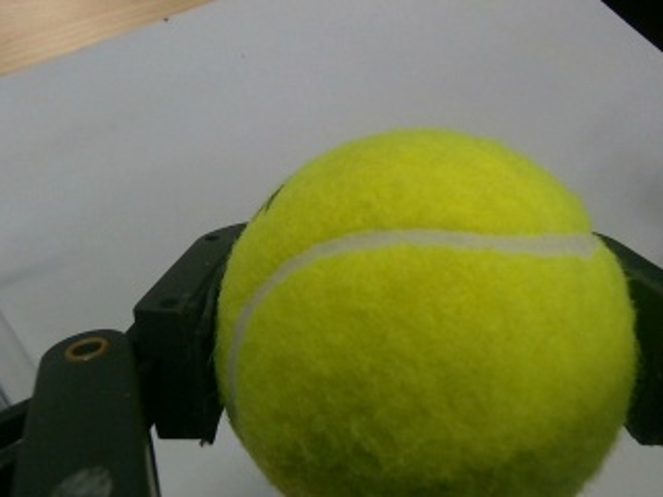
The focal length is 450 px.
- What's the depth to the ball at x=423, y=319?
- That's 4.6 cm.
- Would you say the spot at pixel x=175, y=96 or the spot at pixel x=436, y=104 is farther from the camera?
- The spot at pixel x=436, y=104, I'd say.
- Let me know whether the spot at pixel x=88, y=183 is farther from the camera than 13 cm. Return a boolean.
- True
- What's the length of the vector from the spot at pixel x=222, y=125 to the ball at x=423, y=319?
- The distance is about 26.4 cm.
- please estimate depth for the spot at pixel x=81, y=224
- It's 24.2 cm away.
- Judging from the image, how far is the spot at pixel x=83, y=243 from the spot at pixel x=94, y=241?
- About 0.5 cm.
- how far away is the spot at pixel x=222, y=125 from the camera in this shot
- 28.4 cm, roughly.
